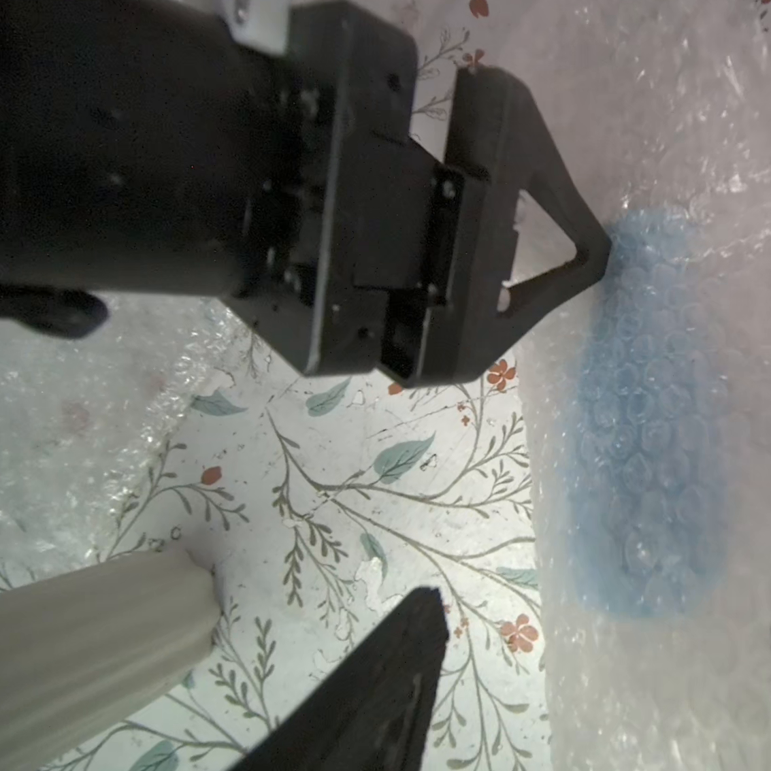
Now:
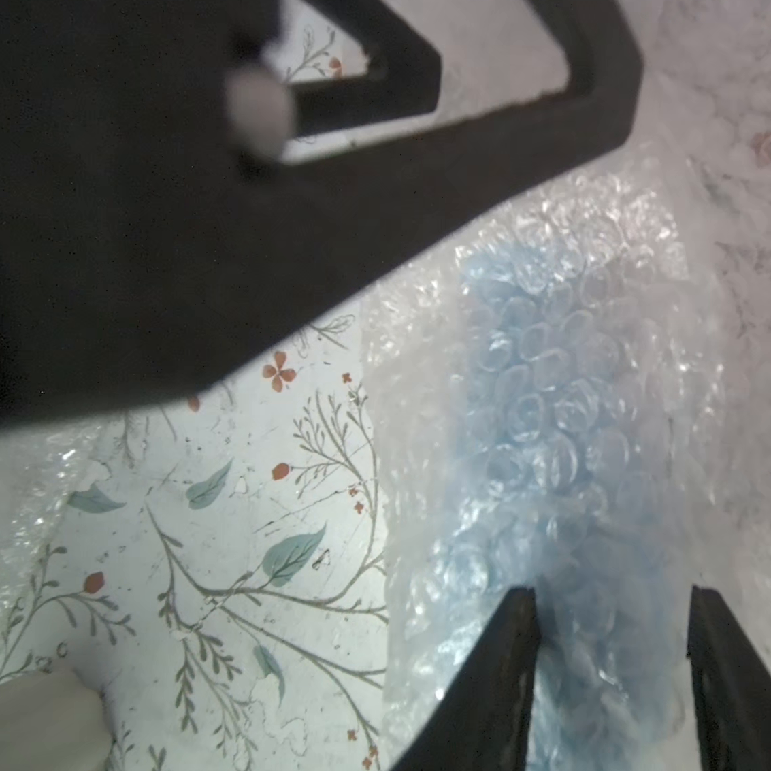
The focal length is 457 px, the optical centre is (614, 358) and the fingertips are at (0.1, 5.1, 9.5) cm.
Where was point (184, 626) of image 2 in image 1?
[296, 515]
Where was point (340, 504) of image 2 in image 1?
[449, 417]
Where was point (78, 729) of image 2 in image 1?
[187, 602]
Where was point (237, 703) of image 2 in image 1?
[342, 581]
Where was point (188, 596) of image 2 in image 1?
[302, 490]
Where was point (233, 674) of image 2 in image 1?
[340, 557]
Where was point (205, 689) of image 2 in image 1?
[312, 569]
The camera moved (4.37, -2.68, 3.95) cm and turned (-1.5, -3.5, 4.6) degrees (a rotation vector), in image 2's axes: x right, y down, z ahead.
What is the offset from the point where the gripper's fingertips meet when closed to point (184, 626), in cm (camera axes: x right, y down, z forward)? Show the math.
In image 1: (296, 515)
Lens distortion: small
Corrected for the turn = (296, 515) rotated by (1.5, 3.5, -4.6) degrees = (351, 519)
Shift in x = 351 − 184 = 167 px
Pixels from centre = 351 − 614 = -263 px
Depth = (focal length × move right − pixels from centre × move ahead) / shift = (457 × 4.37 − (-263) × 3.95) / 167 = (1997.09 − (-1038.85)) / 167 = 3035.94 / 167 = 18.2 cm
Right of the camera ≈ -17.2 cm
Down from the camera ≈ 10.0 cm
Offset = (right, down, depth) − fingertips = (-17.2, 10.0, 18.2) − (0.1, 5.1, 9.5) = (-17.3, 4.9, 8.7) cm
Between the fingers? no
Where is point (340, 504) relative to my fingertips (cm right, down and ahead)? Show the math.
In image 1: (449, 417)
Lens distortion: small
Corrected for the turn = (449, 417) rotated by (1.5, 3.5, -4.6) degrees = (485, 415)
Shift in x = 485 − 340 = 145 px
Pixels from centre = 485 − 614 = -129 px
Depth = (focal length × move right − pixels from centre × move ahead) / shift = (457 × 4.37 − (-129) × 3.95) / 145 = (1997.09 − (-509.55)) / 145 = 2506.64 / 145 = 17.3 cm
Right of the camera ≈ -10.4 cm
Down from the camera ≈ 5.2 cm
Offset = (right, down, depth) − fingertips = (-10.4, 5.2, 17.3) − (0.1, 5.1, 9.5) = (-10.5, 0.1, 7.8) cm
Between the fingers? no
